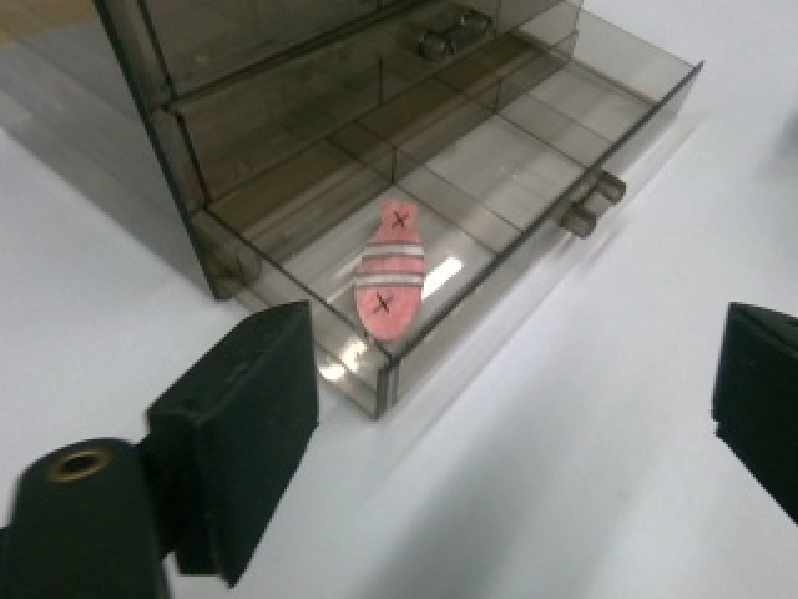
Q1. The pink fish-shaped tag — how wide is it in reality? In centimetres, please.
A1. 2.3

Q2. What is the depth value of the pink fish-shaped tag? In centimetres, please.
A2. 18.7

